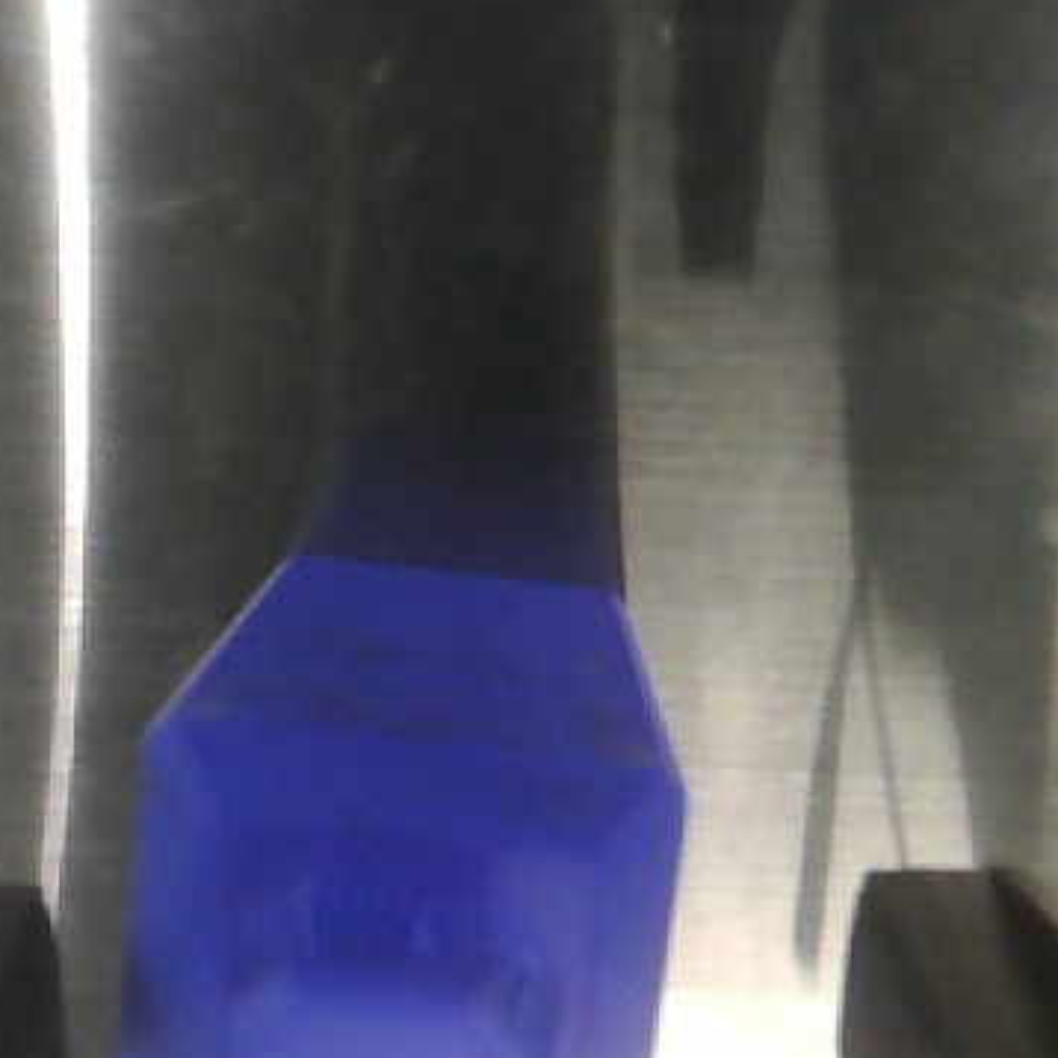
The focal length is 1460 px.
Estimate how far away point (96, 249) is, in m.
0.181
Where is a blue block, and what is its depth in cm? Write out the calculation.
Position in the image: (409, 846)
Endpoints: (137, 889), (662, 952)
Span in the image = √((662 − 137)² + (952 − 889)²) = 529 px
Actual span ≈ 4.1 cm
Distance = focal length × actual span ÷ span in the image = 1460 × 4.1 ÷ 529 = 11.3 cm
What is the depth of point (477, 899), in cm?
10.7
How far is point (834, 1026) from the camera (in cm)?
19.4
